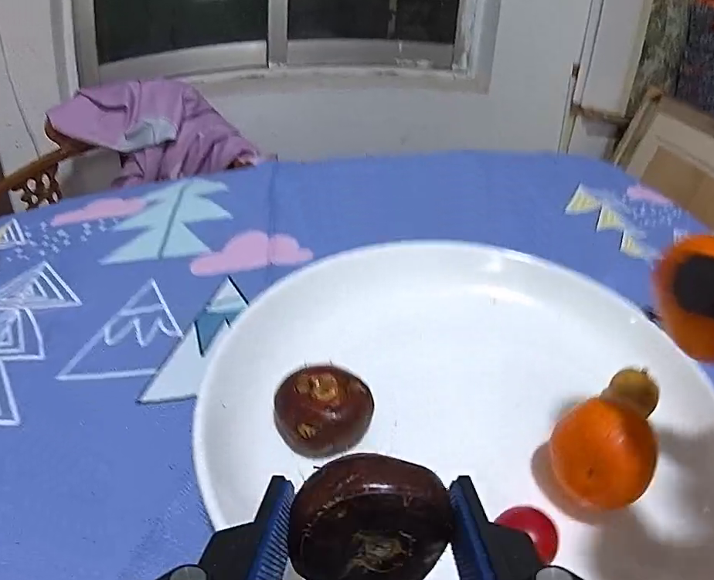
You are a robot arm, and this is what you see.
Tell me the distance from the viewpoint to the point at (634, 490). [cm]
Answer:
~15.2 cm.
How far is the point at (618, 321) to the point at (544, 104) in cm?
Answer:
~128.5 cm.
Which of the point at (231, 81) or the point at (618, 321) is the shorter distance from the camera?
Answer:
The point at (618, 321).
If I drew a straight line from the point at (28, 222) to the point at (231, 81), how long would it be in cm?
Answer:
~89.4 cm.
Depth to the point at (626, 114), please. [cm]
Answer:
~130.9 cm.
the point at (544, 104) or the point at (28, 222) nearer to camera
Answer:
The point at (28, 222).
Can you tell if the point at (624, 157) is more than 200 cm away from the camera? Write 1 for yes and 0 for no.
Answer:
0
